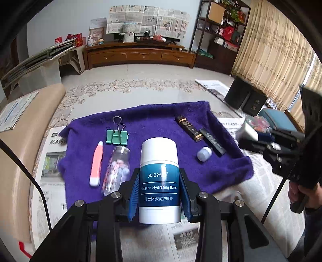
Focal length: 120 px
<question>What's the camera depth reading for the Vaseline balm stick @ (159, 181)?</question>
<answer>8.9 centimetres</answer>
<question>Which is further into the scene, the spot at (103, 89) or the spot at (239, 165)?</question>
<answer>the spot at (103, 89)</answer>
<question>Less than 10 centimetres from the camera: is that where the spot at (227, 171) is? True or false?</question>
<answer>false</answer>
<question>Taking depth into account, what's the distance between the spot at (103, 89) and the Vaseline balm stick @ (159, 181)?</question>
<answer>38.7 centimetres</answer>
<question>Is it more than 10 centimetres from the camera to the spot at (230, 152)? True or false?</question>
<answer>true</answer>
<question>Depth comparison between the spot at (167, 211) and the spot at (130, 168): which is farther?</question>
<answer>the spot at (130, 168)</answer>
